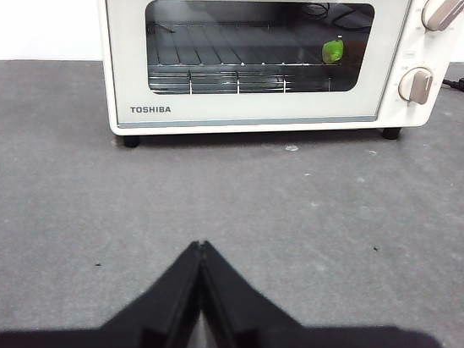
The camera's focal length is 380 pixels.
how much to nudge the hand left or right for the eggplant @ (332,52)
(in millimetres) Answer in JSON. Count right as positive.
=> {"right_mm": 135}
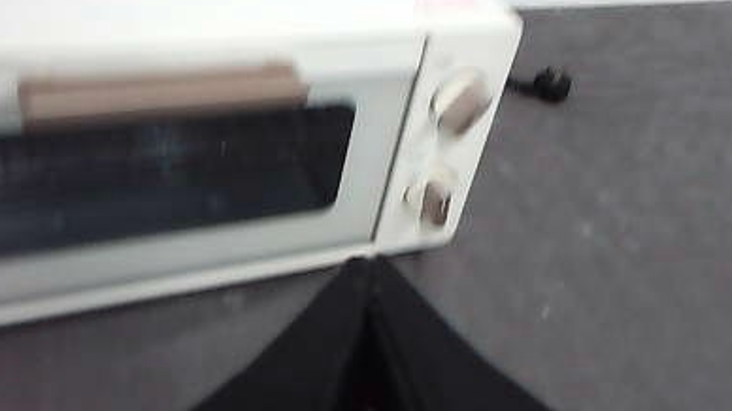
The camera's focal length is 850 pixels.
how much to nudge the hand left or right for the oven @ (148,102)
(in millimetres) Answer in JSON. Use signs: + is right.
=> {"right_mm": -104}
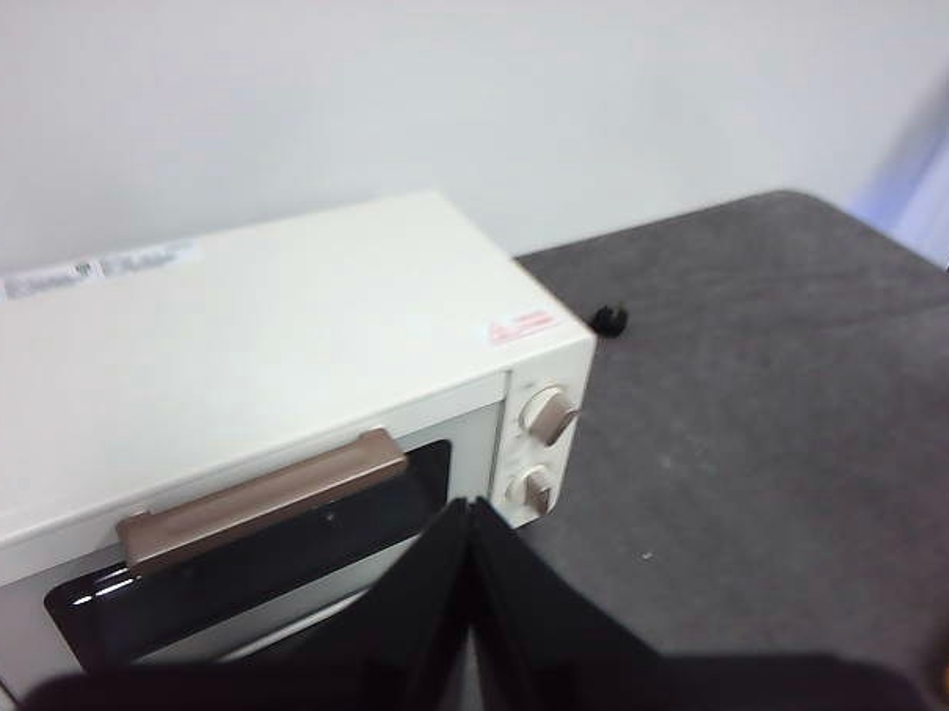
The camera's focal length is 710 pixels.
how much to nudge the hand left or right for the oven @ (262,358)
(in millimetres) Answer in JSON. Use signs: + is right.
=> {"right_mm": -115}
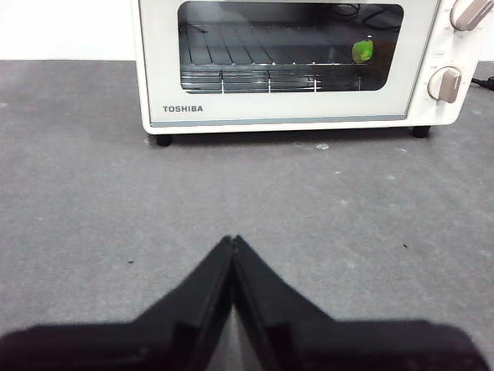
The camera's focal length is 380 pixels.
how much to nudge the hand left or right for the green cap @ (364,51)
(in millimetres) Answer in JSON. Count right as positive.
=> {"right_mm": 137}
